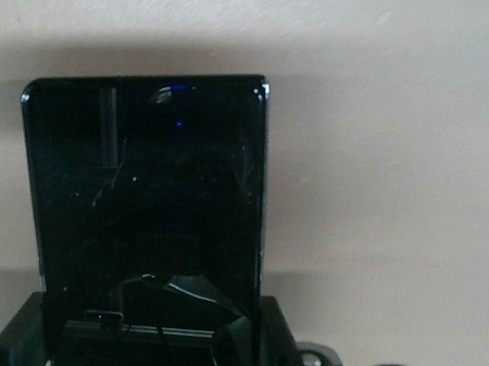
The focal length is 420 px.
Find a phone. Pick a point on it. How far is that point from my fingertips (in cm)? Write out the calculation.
Where the fingertips would meet: at (157, 311), depth ≈ 16.4 cm
Phone: at (147, 164), depth ≈ 11.7 cm
Forward = object depth − fingertip depth = 11.7 − 16.4 = -4.7 cm
Right of the fingertips ≈ 0.0 cm
Down from the fingertips ≈ -5.8 cm
Distance = √(forward² + right² + down²) = √((-4.7)² + 0.0² + (-5.8)²) = 7.5 cm
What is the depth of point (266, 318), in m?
0.133
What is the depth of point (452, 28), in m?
0.131
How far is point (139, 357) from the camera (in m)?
0.134
